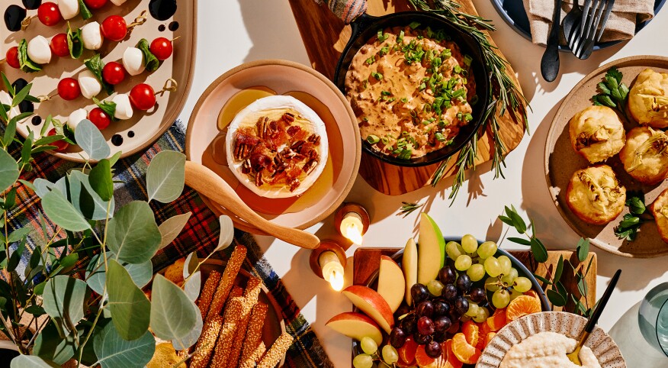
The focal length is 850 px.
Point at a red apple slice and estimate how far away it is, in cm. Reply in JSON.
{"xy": [356, 326], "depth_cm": 99.0}
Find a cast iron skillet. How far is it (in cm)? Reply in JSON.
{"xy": [435, 23], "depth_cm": 99.7}
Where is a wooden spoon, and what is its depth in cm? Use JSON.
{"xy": [239, 207], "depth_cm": 92.9}
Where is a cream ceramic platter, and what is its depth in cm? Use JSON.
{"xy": [281, 85], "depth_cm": 101.1}
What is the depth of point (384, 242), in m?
1.070
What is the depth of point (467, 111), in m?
0.994
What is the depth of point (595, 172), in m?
1.009
